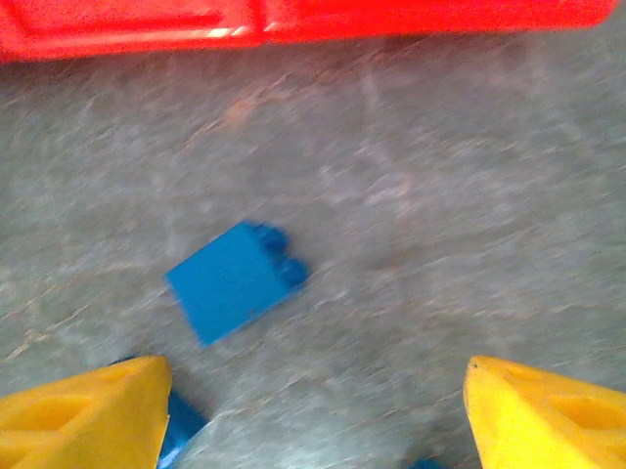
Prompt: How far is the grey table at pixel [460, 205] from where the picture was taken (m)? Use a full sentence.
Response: The depth of the grey table at pixel [460, 205] is 0.158m.

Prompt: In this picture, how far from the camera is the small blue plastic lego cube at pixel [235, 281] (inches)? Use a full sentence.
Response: In camera coordinates, the small blue plastic lego cube at pixel [235, 281] has a depth of 5.5in.

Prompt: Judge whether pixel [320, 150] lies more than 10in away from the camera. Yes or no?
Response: no

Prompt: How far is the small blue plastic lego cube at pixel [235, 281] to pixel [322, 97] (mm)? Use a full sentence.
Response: From the small blue plastic lego cube at pixel [235, 281] to pixel [322, 97] it is 92mm.

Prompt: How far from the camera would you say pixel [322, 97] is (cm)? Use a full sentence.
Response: The camera sees pixel [322, 97] at a depth of 17.3cm.

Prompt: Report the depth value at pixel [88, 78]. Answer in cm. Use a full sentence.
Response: The estimated depth of pixel [88, 78] from the camera is 19.6cm.

